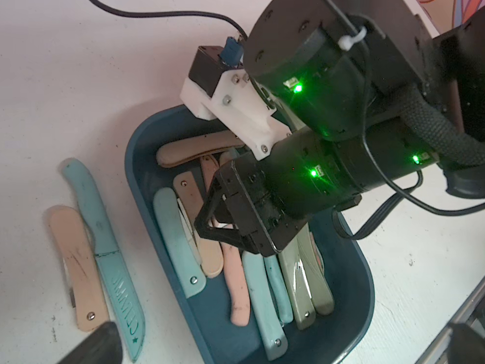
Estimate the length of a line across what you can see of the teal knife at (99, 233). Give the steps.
True span ≈ 16.2 cm
Endpoints: (72, 159), (141, 348)
Span in pixels = √((141 − 72)² + (348 − 159)²) = 201 px
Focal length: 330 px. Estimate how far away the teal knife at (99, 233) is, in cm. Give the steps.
Depth = focal length × true span ÷ span in pixels = 330 × 16.2 ÷ 201 = 26.6 cm
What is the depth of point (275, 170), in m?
0.213
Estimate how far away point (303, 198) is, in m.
0.211
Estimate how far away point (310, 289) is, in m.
0.323
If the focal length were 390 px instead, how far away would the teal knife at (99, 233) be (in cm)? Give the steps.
Depth = focal length × true span ÷ span in pixels = 390 × 16.2 ÷ 201 = 31.4 cm
